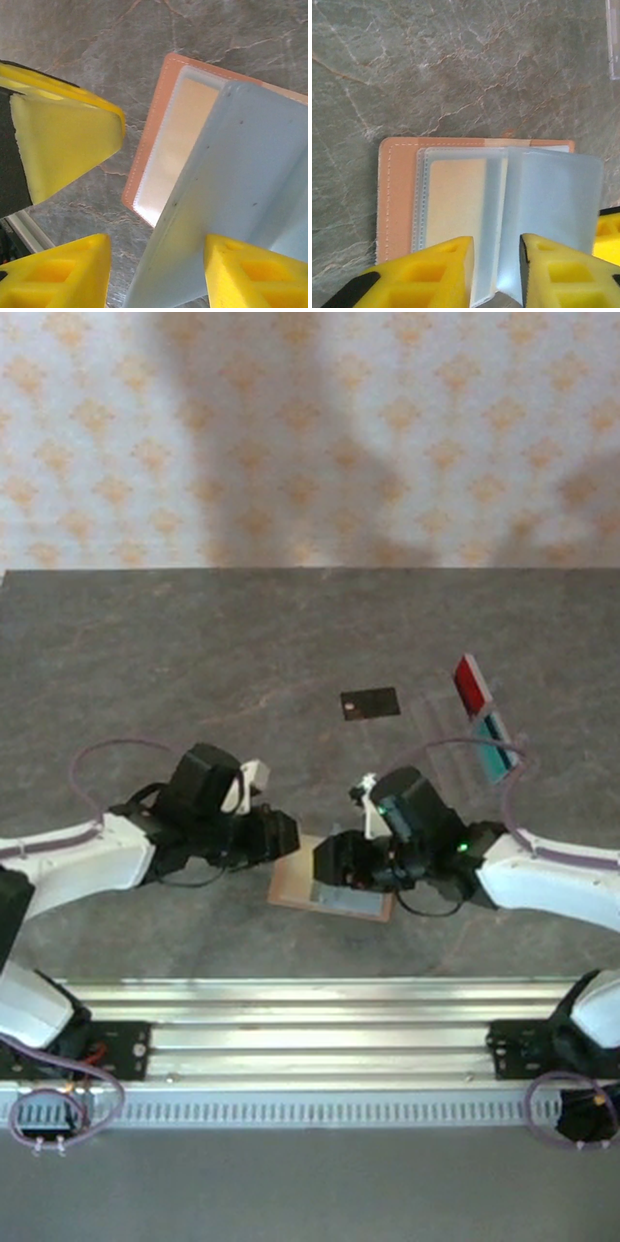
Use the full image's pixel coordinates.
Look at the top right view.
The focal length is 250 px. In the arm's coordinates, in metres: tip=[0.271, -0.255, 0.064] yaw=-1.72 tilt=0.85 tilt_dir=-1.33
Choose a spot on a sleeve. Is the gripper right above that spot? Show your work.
Sleeve: at (548, 193)
Going straight down, the gripper lands at: (435, 217)
Offset right in the picture ≈ 0.053 m
Offset up in the picture ≈ 0.006 m
Picture right, in the arm's axes = (cos(yaw), sin(yaw)) = (cos(-1.72), sin(-1.72)) = (-0.149, -0.989)
Picture up, in the arm's axes = (-sin(yaw), cos(yaw)) = (0.989, -0.149)
Move = offset right · picture right + offset up · picture up = 0.053 · (-0.149, -0.989) + 0.006 · (0.989, -0.149) = (-0.002, -0.053) m
New position = tip + move = (0.271, -0.255) + (-0.002, -0.053) = (0.269, -0.308) m
Length of the move = √((-0.002)² + (-0.053)²) = 0.053 m
Lined up (within 0.02 m)? 0.053 ≥ 0.02, so no
